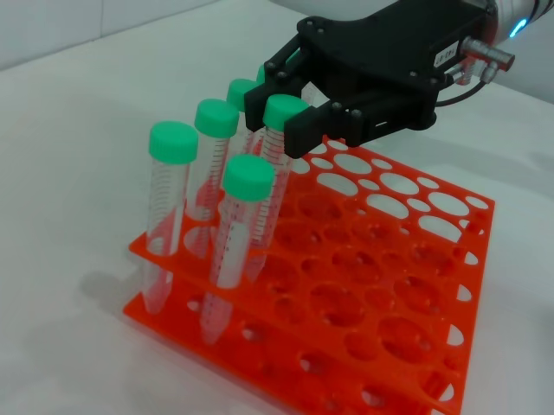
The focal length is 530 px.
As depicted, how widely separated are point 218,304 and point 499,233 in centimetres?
29.4

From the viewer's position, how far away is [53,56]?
52.3 centimetres

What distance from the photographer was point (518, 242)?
44.5cm

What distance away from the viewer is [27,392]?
240 millimetres

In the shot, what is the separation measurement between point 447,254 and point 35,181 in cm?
27.6

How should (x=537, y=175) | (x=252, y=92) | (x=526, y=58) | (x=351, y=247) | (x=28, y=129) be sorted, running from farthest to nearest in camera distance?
(x=526, y=58) → (x=537, y=175) → (x=28, y=129) → (x=351, y=247) → (x=252, y=92)

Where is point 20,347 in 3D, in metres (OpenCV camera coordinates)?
(-0.121, 0.067, 0.258)

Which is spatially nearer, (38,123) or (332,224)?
(332,224)

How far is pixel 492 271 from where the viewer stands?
0.403 m

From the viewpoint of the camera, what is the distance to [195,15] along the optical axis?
0.721 metres

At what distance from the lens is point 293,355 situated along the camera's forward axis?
0.281 m

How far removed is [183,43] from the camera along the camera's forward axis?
0.633 meters

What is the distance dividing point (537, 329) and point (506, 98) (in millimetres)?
480

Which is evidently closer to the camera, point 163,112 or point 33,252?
point 33,252

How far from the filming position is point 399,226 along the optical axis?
342mm

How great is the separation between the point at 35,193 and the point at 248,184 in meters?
0.202

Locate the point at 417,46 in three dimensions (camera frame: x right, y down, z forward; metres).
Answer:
(0.072, -0.081, 0.263)
